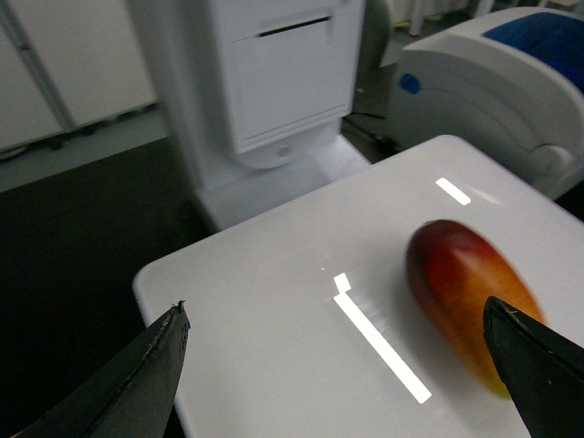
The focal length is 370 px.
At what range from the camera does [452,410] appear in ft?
0.729

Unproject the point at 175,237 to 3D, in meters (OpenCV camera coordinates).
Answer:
(-0.139, 0.012, 0.411)

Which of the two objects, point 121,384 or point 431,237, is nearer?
point 121,384

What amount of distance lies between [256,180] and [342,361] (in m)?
0.215

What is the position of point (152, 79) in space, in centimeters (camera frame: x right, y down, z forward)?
(-13.0, -13.0, 32.4)

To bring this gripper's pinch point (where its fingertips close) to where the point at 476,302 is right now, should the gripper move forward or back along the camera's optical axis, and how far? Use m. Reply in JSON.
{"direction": "forward", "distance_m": 0.114}

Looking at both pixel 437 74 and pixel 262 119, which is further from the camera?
pixel 437 74

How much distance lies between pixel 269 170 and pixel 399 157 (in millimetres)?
136

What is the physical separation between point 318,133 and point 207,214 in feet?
0.472

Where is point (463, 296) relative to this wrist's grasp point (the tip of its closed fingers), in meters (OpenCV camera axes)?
(0.088, 0.019, 0.118)

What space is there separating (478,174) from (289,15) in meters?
0.233

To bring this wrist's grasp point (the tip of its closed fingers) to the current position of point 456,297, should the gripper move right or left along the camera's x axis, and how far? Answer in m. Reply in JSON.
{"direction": "right", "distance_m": 0.085}

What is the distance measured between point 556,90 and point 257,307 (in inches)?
12.89

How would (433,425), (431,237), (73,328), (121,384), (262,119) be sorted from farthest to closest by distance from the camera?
1. (73,328)
2. (262,119)
3. (431,237)
4. (433,425)
5. (121,384)

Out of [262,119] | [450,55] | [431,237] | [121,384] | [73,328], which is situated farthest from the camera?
[450,55]

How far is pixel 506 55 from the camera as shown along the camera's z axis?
355 millimetres

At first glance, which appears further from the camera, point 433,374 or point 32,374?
point 32,374

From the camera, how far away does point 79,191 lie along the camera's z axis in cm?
46.3

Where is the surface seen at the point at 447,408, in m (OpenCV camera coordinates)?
(0.090, 0.111, 0.223)

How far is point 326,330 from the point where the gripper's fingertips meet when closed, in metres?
0.164

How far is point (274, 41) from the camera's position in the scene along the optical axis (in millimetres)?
265

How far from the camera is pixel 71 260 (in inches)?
15.55

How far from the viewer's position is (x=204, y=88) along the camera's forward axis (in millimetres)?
289

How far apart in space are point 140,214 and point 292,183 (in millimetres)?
190

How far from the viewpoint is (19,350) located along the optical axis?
331mm

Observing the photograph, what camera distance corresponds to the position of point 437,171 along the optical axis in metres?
0.367

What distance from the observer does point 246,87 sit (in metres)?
0.276
